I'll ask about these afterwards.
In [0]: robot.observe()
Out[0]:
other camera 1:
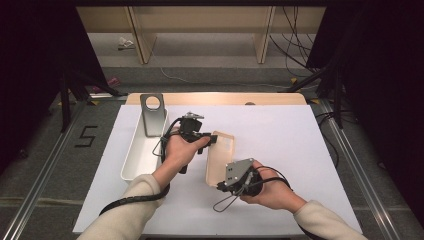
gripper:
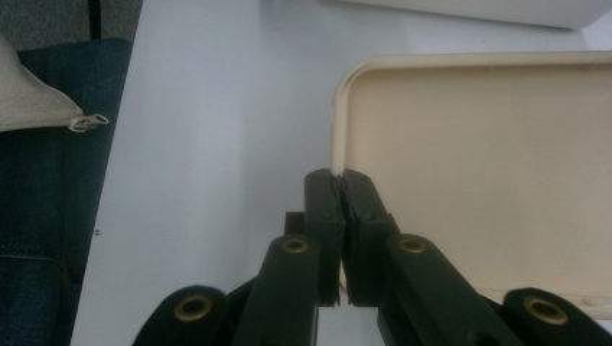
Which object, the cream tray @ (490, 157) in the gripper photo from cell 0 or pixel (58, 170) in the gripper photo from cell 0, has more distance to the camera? pixel (58, 170) in the gripper photo from cell 0
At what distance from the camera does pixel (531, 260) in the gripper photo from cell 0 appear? roughly 0.123 m
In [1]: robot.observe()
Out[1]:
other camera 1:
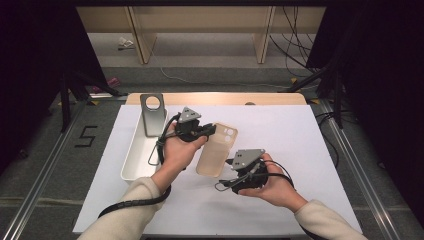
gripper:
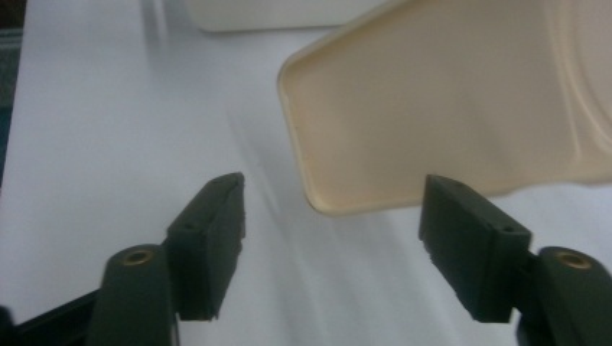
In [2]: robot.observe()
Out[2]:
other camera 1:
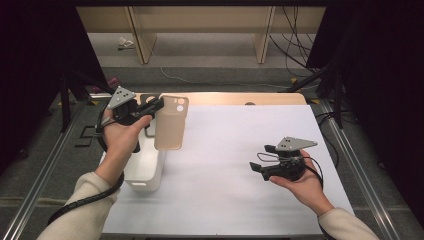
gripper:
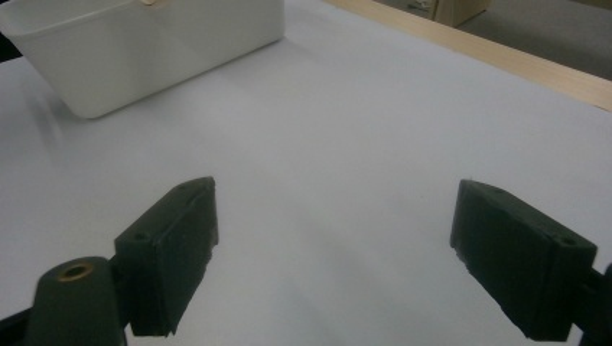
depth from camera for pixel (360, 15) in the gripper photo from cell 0 roughly 0.251 m
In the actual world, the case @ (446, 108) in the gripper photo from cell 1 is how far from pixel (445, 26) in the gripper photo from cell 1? roughly 0.032 m
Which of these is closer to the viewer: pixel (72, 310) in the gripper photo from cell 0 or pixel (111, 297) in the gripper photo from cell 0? pixel (111, 297) in the gripper photo from cell 0
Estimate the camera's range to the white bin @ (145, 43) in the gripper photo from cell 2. roughly 0.307 m
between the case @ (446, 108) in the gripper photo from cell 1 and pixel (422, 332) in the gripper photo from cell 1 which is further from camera pixel (422, 332) in the gripper photo from cell 1
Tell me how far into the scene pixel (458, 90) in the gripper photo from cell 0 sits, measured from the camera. roughly 0.112 m
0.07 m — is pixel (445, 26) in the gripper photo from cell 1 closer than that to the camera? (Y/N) N
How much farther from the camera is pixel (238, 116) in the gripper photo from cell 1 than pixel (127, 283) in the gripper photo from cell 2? 0.159 m
